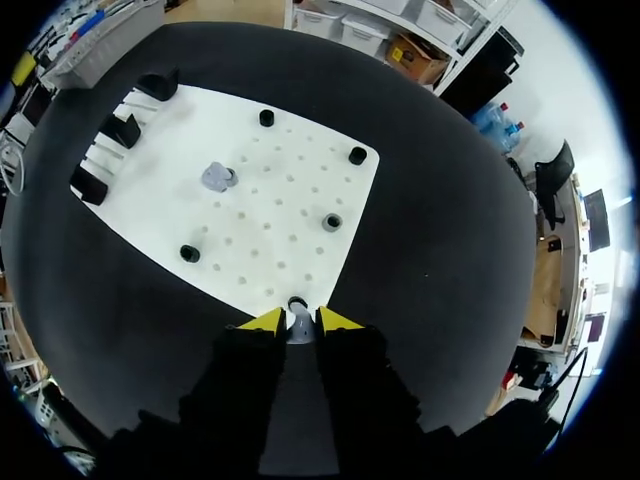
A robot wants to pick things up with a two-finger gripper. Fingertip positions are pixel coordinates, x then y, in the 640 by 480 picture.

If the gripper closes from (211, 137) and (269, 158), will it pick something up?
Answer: No

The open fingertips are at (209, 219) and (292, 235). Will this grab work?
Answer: No

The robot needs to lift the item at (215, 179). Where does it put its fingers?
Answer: [[199, 184], [249, 187]]

